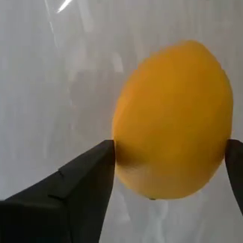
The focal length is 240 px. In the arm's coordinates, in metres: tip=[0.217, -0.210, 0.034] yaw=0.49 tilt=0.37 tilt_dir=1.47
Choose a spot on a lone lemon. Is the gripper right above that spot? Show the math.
Lone lemon: at (173, 129)
Spot straight below the gripper: (173, 152)
Error right in the picture ≈ -0.001 m
Error up in the picture ≈ 0.012 m
Picture right, in the arm's axes = (cos(yaw), sin(yaw)) = (cos(0.49), sin(0.49)) = (0.882, 0.471)
Picture up, in the arm's axes = (-sin(yaw), cos(yaw)) = (-0.471, 0.882)
Move = error right · picture right + error up · picture up = -0.001 · (0.882, 0.471) + 0.012 · (-0.471, 0.882) = (-0.007, 0.010) m
Target = tip + move = (0.217, -0.210) + (-0.007, 0.010) = (0.210, -0.200) m
Distance to move = √((-0.007)² + 0.010²) = 0.012 m
Lined up (within 0.02 m)? 0.012 < 0.02, so yes
